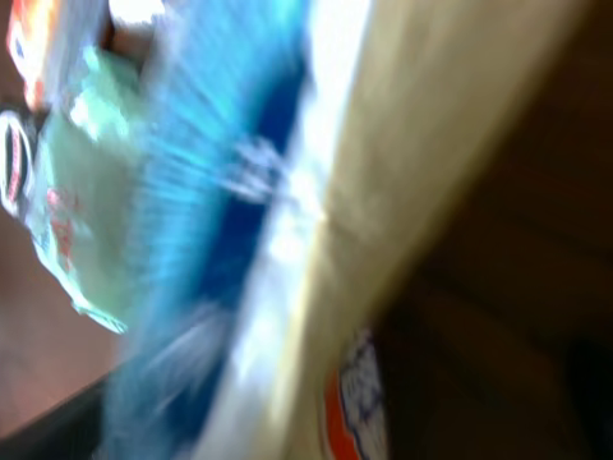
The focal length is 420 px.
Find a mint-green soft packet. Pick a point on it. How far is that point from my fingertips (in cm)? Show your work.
Where the fingertips would meet: at (349, 380), depth: about 9.5 cm
Mint-green soft packet: at (88, 159), depth: about 16.0 cm
Forward = object depth - fingertip depth = 16.0 - 9.5 = 6.5 cm
Right of the fingertips: about -10.1 cm
Down from the fingertips: about -6.2 cm
Distance = sqrt(forward^2 + right^2 + down^2) = sqrt(6.5^2 + (-10.1)^2 + (-6.2)^2) = 13.5 cm
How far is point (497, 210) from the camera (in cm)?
10.3
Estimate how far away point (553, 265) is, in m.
0.10
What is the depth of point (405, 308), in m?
0.12
